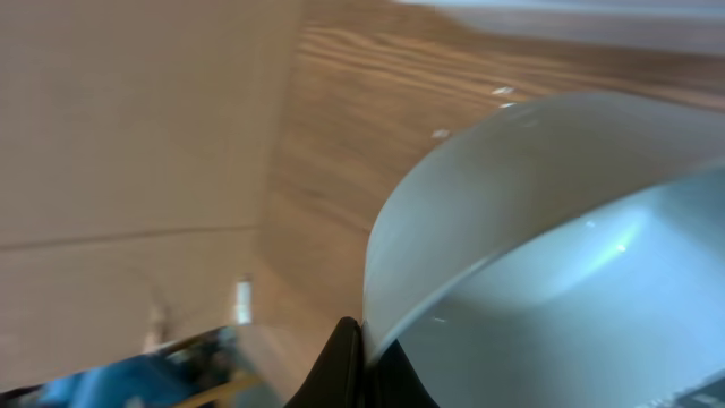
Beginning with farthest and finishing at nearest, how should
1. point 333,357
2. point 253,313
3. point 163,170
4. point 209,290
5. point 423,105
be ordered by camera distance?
point 253,313 > point 209,290 > point 163,170 > point 423,105 > point 333,357

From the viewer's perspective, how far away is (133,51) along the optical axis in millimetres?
299

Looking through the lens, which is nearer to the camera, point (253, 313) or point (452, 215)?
point (452, 215)

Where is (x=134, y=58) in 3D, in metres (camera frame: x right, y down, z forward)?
(-0.190, -0.121, 0.301)

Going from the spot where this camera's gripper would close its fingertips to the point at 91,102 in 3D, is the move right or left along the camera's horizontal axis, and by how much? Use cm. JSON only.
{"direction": "left", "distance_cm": 21.8}

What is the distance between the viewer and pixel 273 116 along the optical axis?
417mm

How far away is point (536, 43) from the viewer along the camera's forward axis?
24.4cm

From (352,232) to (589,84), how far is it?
227 millimetres

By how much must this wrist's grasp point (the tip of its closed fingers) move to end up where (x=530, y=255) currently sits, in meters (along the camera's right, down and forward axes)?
(0.064, -0.015, 0.042)

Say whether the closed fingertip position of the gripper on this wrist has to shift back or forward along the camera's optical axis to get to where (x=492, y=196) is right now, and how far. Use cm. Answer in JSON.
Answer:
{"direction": "back", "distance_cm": 1.9}

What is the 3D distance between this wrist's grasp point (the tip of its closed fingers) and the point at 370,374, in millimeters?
26

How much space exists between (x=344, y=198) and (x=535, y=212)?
1.001ft

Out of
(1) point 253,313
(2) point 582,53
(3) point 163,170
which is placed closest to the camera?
(2) point 582,53

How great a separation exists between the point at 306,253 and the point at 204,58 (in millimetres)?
219

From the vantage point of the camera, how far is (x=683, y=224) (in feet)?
0.405

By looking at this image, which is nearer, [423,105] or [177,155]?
[423,105]

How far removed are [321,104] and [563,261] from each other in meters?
0.299

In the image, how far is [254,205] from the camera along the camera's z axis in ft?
1.463

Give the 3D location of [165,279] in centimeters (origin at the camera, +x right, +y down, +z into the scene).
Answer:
(-21.6, 8.1, 40.0)

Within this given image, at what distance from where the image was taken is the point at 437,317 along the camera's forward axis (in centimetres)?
14.2

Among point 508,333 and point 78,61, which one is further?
point 78,61

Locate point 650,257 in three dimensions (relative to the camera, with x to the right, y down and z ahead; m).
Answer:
(0.104, 0.019, 0.132)

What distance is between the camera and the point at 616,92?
0.216 m

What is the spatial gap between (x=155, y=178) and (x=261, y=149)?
0.115 meters

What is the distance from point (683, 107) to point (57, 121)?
1.372 ft

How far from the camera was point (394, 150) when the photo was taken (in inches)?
12.79

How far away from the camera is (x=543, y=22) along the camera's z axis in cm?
23.8
